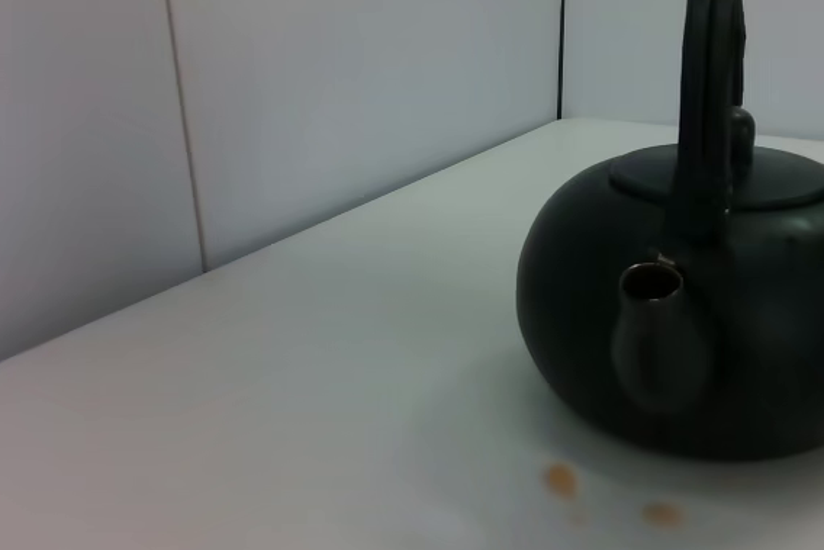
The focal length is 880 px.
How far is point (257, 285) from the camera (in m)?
0.454
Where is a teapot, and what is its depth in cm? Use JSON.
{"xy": [715, 296], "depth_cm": 25.8}
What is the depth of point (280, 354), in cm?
38.2
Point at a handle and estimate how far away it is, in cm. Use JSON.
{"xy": [713, 125], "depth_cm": 25.5}
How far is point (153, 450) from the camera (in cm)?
31.6
